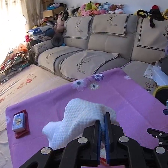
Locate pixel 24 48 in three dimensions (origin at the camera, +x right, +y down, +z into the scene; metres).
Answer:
(-1.455, -0.861, 2.475)

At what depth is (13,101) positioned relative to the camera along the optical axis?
1.428m

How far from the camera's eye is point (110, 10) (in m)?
1.488

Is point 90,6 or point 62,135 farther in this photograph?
point 90,6

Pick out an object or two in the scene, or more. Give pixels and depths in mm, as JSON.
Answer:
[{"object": "crumpled white paper towel", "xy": [78, 125], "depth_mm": 121}, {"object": "beige sofa", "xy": [111, 49], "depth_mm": 1498}]

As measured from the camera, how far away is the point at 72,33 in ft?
6.473

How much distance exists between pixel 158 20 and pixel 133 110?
1.239 metres

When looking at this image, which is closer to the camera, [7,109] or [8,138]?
[8,138]

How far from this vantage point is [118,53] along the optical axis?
1.433m

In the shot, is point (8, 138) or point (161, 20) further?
point (161, 20)

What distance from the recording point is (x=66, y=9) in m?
2.044

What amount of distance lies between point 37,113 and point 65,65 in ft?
3.528

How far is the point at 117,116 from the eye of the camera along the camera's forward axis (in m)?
0.391

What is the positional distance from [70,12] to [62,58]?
3.740 feet

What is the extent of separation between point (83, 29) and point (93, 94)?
1.588 metres

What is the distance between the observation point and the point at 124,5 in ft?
4.503

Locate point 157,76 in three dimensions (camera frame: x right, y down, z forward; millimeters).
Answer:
(566, -62, 782)

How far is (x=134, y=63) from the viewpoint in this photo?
1.189 m
